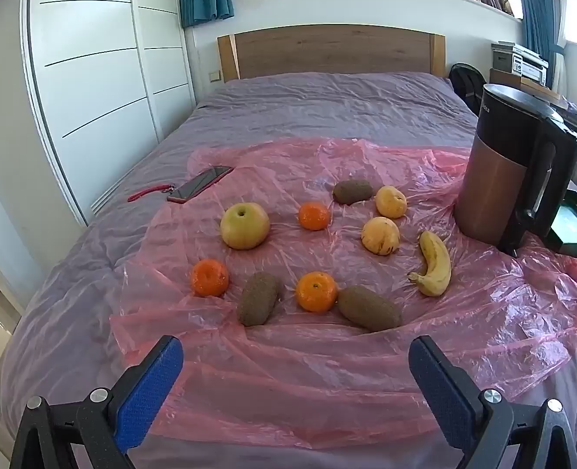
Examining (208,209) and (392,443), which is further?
(208,209)

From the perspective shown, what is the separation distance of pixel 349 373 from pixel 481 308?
172 millimetres

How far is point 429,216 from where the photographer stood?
387 millimetres

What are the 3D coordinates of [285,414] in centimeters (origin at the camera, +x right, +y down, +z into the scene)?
(-0.3, 14.3, 18.0)

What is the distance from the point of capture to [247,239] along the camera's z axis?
36.9cm

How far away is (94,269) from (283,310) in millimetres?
342

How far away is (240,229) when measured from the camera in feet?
1.20

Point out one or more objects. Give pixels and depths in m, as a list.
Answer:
- kiwi [352,192]: 0.430 m
- pink plastic sheet [335,385]: 0.197 m

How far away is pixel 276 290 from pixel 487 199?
32.5 centimetres

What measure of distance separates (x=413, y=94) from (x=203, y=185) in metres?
1.23

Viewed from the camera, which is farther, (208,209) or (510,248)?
(208,209)

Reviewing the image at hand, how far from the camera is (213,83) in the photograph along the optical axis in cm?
172.3

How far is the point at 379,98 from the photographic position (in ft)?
3.76

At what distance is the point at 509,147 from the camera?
24.3cm

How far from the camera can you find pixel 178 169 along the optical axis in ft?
2.14

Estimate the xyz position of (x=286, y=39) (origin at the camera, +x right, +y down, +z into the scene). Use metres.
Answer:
(-0.018, -1.323, 1.455)

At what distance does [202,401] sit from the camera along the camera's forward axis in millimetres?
192

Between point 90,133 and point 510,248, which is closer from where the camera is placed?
point 510,248
